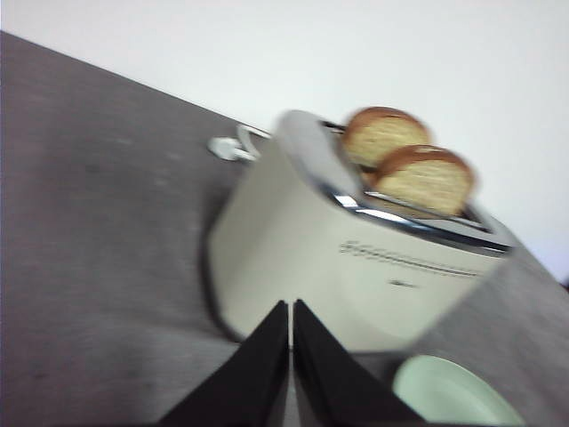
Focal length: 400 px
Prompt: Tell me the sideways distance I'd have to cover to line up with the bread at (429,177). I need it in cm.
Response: Looks like 11.0 cm right.

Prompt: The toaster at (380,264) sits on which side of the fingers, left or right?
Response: Right.

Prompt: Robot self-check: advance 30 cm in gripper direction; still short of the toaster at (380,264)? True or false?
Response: false

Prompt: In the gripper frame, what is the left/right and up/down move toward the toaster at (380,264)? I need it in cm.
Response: Move 6.9 cm right and 7.9 cm down.

